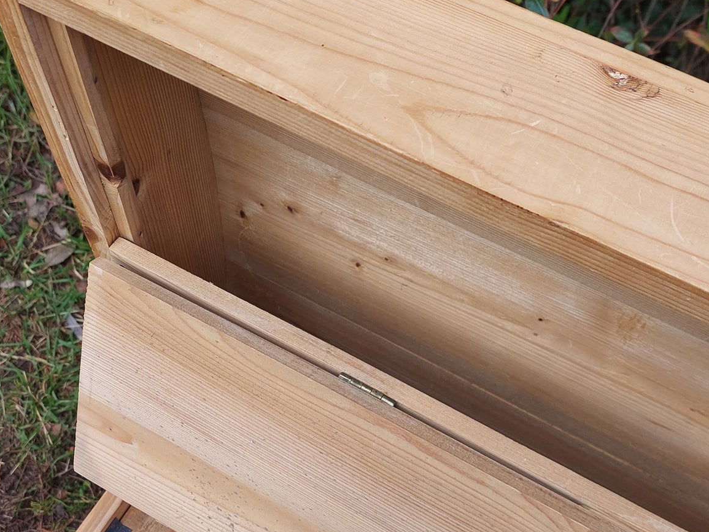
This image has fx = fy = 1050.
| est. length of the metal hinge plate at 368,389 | 1.9 inches |
